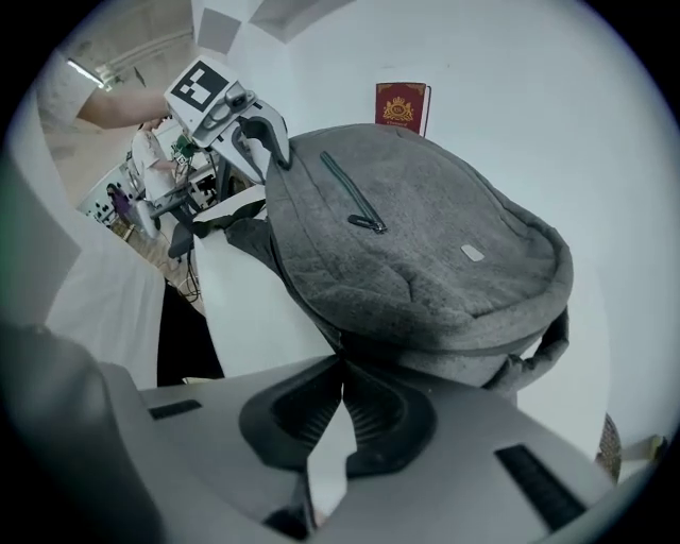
From the lens, the spot at pixel (209, 184) is about 80 inches away.
From the lens, the bag seen at (425, 245) is about 6 inches away.
From the lens, the spot at pixel (400, 140) is about 8 inches away.
From the lens, the spot at pixel (210, 248) is about 8 inches away.
From the lens, the spot at pixel (359, 150) is about 8 inches away.
